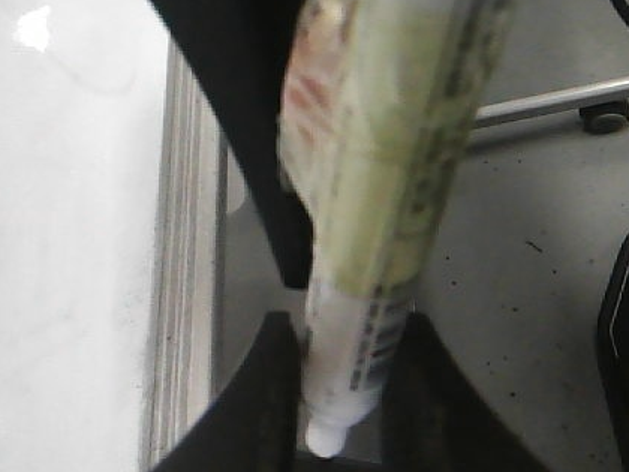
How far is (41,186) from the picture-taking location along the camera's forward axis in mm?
208

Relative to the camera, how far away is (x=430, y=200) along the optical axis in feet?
0.298

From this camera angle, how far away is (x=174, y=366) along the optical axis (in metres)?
0.209

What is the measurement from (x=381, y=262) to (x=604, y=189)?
102.3 centimetres

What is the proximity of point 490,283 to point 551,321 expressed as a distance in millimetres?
97

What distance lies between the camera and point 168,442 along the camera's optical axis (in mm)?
201

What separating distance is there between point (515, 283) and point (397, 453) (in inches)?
38.33

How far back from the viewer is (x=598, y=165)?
41.33 inches

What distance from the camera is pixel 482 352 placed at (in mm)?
1020

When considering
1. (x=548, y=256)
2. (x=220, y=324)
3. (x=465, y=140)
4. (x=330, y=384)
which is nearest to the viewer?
(x=465, y=140)

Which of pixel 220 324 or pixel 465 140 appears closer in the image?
pixel 465 140

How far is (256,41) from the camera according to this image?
10.1cm

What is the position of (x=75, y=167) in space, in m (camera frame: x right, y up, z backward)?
(-0.068, 0.020, -0.215)

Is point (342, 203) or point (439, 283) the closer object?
point (342, 203)

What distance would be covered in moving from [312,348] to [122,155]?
132 millimetres

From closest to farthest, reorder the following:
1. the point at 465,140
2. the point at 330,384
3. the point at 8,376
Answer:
the point at 465,140 → the point at 330,384 → the point at 8,376

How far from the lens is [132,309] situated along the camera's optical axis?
211 mm

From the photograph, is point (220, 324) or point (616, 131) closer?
point (220, 324)

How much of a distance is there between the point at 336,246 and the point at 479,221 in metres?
1.013

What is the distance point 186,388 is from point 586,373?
85.8 centimetres

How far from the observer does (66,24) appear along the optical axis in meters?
0.226

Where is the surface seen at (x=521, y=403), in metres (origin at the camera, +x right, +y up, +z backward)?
(0.269, -0.216, -0.980)

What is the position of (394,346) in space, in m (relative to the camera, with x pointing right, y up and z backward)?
(0.011, -0.015, -0.104)
